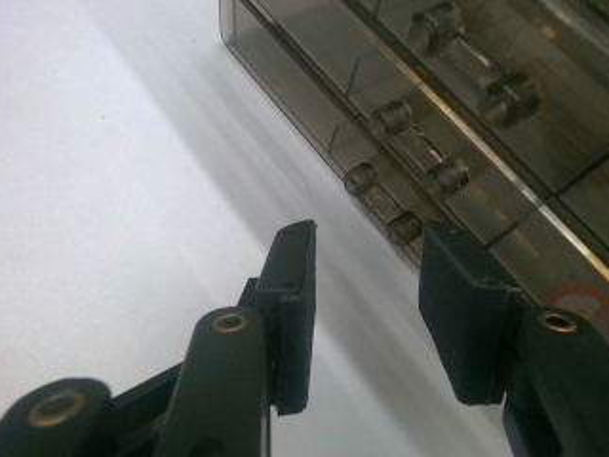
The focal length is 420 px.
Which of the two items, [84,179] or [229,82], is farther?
[229,82]

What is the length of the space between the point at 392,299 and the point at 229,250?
0.214 feet

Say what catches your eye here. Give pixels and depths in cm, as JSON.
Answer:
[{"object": "drawer handle", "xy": [383, 210], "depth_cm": 16.0}]

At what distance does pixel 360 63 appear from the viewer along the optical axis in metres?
0.134

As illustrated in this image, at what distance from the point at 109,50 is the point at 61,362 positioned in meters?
0.138

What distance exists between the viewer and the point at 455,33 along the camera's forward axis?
100 millimetres

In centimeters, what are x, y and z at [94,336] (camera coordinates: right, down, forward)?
(-6.9, 3.5, 13.9)

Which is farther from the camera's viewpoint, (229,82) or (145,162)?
(229,82)

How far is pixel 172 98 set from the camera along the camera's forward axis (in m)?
0.186

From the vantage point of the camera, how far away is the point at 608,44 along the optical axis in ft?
0.251

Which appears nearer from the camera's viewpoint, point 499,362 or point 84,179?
point 499,362

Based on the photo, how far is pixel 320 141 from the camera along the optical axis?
17.6cm

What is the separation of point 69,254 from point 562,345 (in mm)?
151

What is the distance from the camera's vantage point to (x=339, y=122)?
158mm

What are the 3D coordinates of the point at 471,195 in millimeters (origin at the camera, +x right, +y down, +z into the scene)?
(51, -10, 123)

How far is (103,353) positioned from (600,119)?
6.00 inches

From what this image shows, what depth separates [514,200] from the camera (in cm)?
11.1

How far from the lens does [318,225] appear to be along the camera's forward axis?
0.168 m
